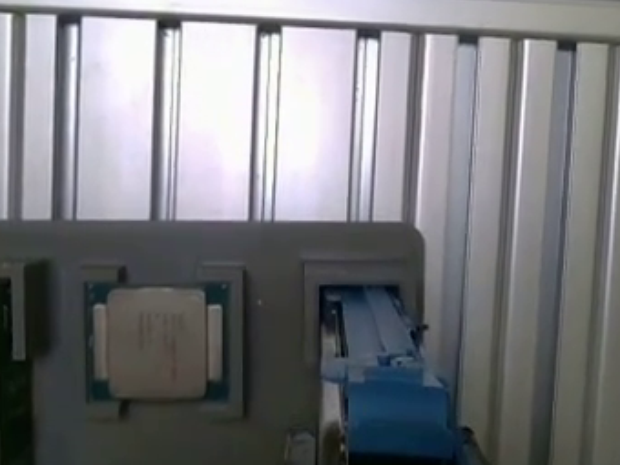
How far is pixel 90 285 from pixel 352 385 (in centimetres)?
16.3

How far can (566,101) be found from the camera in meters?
0.29

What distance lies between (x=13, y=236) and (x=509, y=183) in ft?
0.64

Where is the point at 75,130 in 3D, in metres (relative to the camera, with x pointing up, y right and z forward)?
(0.040, -0.093, 0.287)

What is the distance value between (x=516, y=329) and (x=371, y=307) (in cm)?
9.8

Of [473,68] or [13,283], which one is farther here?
[473,68]

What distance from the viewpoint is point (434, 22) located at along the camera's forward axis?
0.929 ft

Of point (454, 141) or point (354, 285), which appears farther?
point (454, 141)

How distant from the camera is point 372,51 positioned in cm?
28.6

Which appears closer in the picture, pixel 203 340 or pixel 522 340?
pixel 203 340

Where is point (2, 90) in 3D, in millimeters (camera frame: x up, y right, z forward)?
(56, -120, 283)

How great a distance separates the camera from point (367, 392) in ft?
0.44

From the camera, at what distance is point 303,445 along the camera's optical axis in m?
0.15

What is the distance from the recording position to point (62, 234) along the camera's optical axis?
11.00 inches

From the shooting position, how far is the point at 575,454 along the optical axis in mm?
296

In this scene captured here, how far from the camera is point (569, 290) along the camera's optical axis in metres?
0.29

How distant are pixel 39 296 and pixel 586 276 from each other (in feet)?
0.71

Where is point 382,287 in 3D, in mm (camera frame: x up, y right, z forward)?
(-20, 26, 257)

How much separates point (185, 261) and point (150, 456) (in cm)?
7.9

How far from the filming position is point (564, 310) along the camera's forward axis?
11.49 inches
